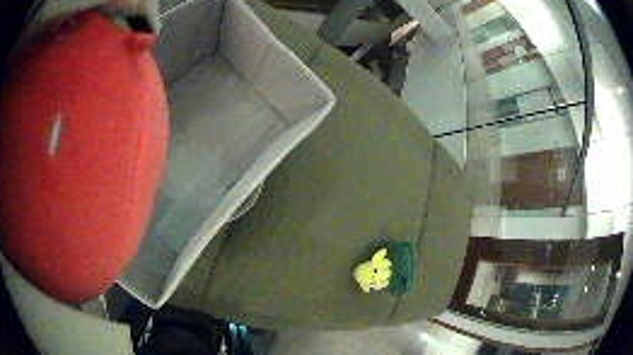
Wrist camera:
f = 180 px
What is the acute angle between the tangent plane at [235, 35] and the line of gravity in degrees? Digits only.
0
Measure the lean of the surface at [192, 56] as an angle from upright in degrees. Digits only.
4
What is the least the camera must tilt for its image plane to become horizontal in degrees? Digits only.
27
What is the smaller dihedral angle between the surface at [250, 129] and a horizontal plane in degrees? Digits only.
1
